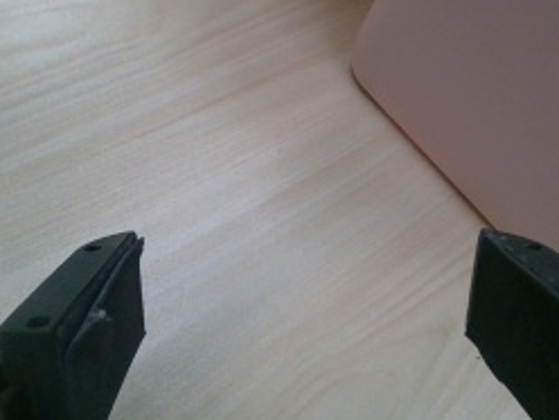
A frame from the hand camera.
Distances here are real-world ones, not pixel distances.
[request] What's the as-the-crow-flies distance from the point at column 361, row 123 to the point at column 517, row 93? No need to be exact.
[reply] approx. 60 mm
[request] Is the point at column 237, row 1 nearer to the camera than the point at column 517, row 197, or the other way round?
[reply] the point at column 517, row 197
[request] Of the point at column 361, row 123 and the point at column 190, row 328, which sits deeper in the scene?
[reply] the point at column 361, row 123
